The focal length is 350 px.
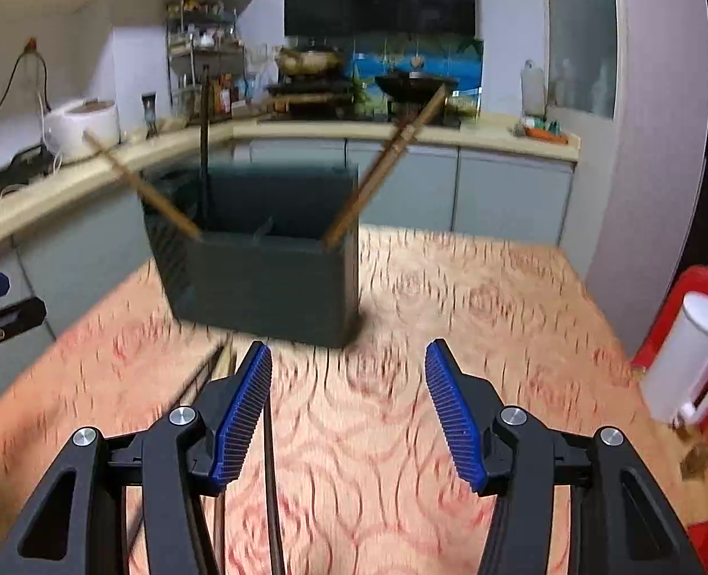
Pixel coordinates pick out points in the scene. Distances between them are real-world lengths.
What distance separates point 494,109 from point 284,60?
92.9cm

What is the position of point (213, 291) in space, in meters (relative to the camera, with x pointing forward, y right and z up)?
(0.325, -0.138, -0.005)

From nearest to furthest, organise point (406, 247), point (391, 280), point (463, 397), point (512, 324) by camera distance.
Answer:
point (463, 397), point (512, 324), point (391, 280), point (406, 247)

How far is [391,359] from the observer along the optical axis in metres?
0.327

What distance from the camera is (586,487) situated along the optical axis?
5.9 cm

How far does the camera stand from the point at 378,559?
170mm

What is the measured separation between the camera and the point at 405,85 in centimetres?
104.0

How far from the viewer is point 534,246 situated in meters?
0.525

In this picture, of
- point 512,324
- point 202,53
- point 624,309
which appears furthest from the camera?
point 202,53

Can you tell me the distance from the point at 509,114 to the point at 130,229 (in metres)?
1.539

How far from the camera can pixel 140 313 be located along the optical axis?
1.243 feet

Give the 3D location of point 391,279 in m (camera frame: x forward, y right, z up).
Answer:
(0.445, 0.048, 0.010)

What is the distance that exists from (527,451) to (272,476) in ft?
0.686

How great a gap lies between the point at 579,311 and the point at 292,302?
344 millimetres

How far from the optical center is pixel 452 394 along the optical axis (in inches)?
3.57

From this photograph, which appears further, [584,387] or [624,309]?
[624,309]

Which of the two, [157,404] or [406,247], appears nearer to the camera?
[157,404]

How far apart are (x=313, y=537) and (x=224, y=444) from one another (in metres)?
0.168

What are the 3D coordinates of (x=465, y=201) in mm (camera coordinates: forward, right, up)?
(1059, 359, 270)

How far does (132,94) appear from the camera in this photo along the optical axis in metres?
1.005

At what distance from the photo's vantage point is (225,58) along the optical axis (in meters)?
1.343

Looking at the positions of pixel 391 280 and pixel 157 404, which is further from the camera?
pixel 391 280

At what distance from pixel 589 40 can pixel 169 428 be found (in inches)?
48.12
